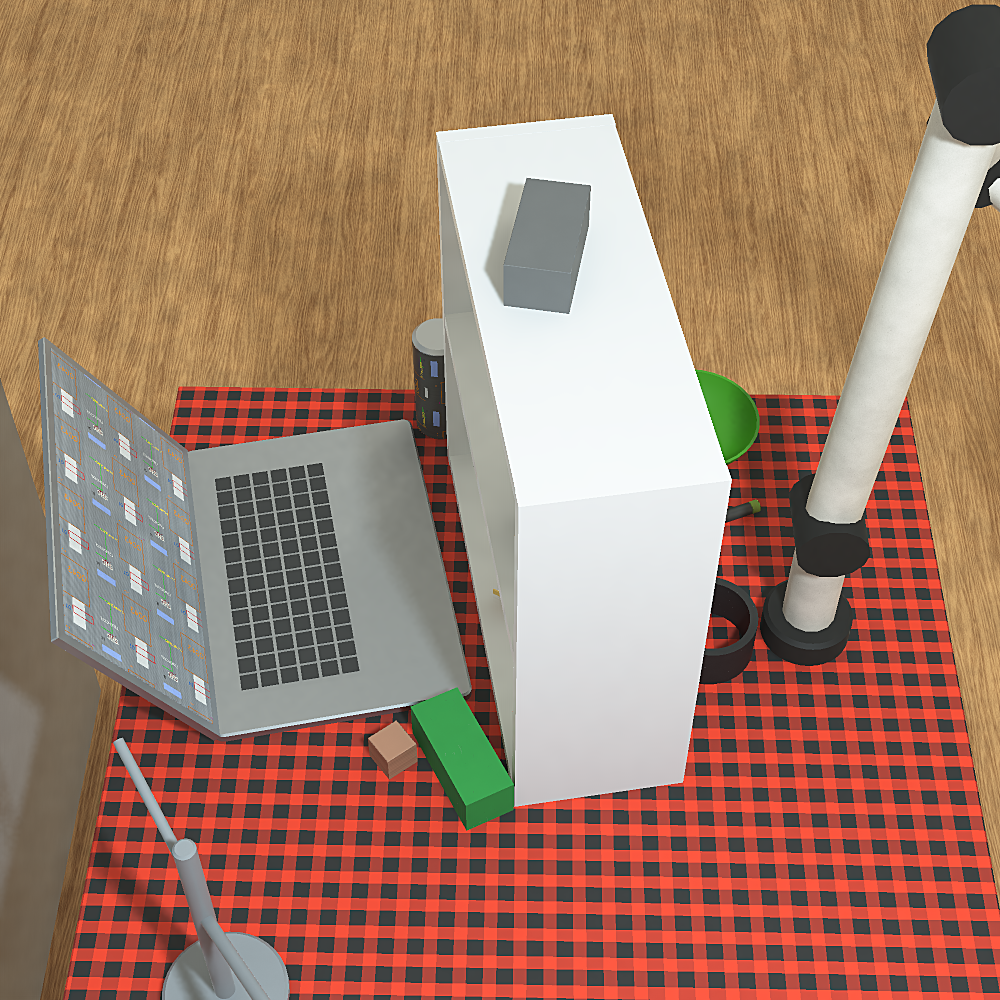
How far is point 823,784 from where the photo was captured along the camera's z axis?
5.101 feet

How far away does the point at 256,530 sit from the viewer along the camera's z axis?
5.659ft

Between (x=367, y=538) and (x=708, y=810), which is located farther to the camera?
(x=367, y=538)

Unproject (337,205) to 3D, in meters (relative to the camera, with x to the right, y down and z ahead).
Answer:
(-0.283, -0.513, 2.999)

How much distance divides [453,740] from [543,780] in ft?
0.29

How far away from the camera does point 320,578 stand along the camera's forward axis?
1.69 m

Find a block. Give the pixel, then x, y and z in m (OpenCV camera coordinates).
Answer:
[392,749], at (-0.096, 0.223, 1.541)

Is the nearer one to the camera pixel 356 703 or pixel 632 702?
pixel 632 702

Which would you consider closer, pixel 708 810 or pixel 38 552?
pixel 708 810

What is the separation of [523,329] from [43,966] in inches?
46.49

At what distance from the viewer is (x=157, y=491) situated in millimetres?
1690

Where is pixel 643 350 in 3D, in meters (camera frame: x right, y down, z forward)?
(0.110, -0.114, 1.313)

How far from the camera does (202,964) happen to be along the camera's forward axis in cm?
143.0

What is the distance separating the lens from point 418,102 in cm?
318.3

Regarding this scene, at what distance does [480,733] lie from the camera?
5.042 feet

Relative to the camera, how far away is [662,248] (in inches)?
115.31

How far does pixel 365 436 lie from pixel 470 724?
15.47 inches

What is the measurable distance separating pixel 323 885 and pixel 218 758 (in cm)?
16.4
